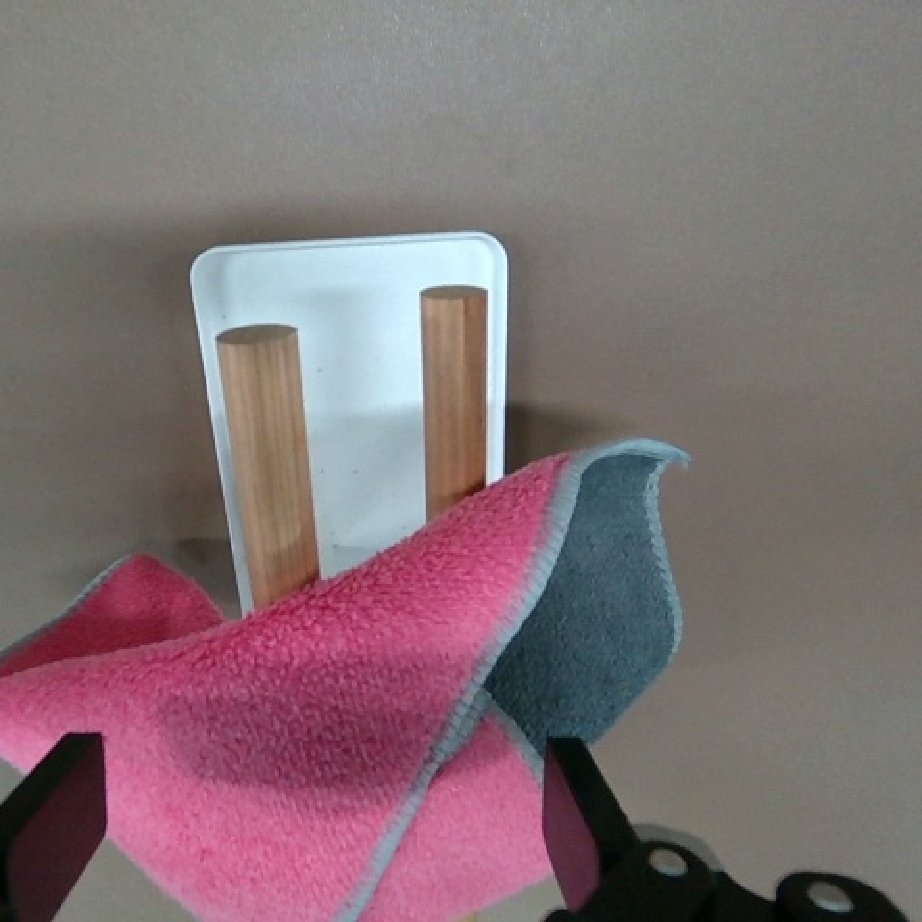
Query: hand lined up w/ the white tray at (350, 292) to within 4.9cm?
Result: no
